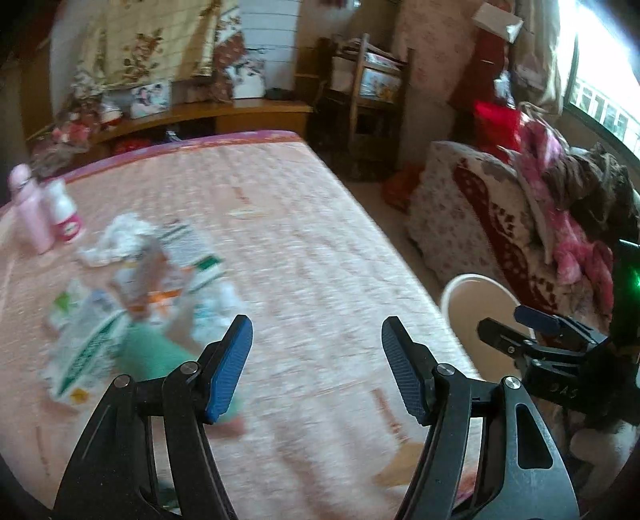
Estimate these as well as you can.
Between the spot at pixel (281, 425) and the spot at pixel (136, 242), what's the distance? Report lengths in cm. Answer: approx. 27.8 cm
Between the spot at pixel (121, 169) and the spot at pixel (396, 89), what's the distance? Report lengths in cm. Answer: approx. 144.7 cm
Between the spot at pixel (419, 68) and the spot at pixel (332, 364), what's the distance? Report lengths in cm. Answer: approx. 169.9 cm
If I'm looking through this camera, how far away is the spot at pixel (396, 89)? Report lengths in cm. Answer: approx. 115.2 cm
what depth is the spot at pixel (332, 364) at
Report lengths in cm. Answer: approx. 21.4 cm
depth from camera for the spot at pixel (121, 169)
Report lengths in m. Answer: approx. 0.434 m
